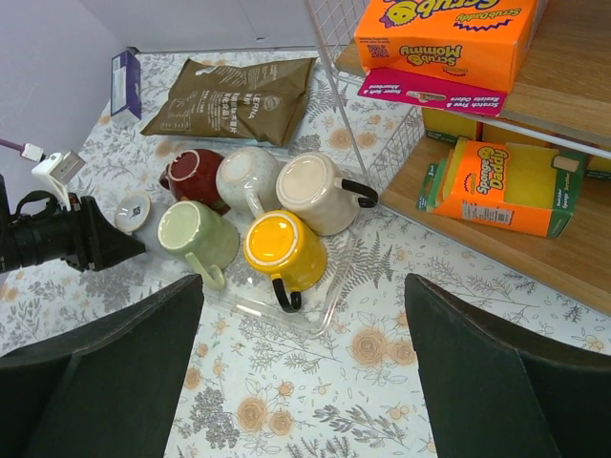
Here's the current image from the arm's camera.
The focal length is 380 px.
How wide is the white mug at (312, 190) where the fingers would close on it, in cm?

Maybe 7.6cm.

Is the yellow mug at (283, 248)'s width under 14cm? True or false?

True.

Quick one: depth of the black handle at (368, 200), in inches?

The depth is 19.1in.

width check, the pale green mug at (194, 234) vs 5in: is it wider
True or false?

False.

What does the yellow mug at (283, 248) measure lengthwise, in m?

I make the yellow mug at (283, 248) about 0.114m.

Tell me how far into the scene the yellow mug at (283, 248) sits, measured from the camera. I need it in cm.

Its depth is about 44.5cm.

